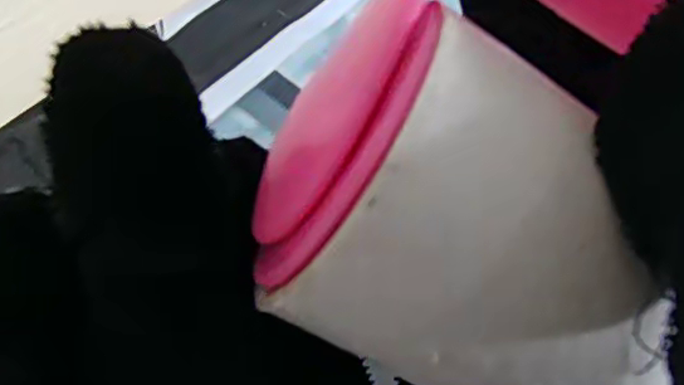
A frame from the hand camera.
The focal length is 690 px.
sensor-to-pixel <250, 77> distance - 27.7 inches
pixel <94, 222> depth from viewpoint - 3.3 inches
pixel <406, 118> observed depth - 3.3 inches
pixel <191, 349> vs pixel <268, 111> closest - pixel <191, 349>
